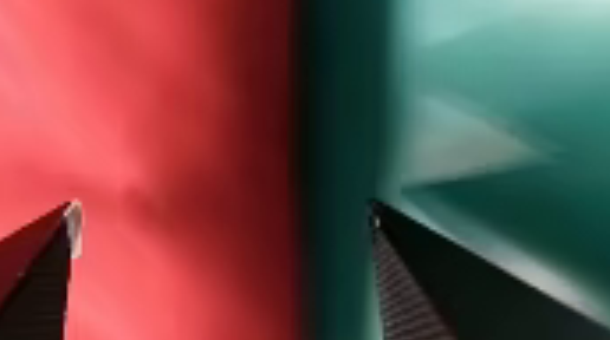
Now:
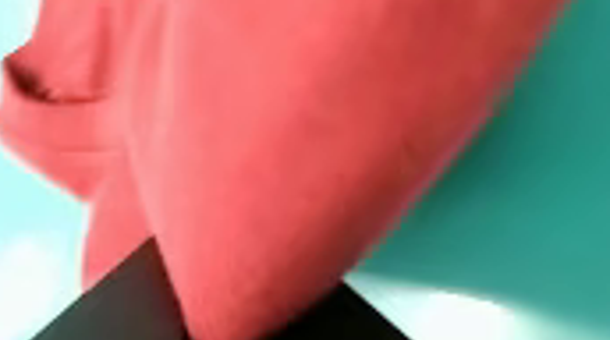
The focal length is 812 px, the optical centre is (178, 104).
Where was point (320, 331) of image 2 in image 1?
on the gripper
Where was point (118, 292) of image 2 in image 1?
on the gripper
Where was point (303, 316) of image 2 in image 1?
on the gripper
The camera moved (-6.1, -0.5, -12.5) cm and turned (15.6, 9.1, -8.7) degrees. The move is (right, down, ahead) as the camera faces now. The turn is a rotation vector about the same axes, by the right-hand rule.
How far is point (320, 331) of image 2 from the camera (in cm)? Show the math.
Same point in image 1: it moves with the camera, so can't triangulate
Depth by eye: about 11.2 cm
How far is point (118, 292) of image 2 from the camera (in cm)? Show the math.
Same point in image 1: it moves with the camera, so can't triangulate
Depth by eye: about 12.1 cm
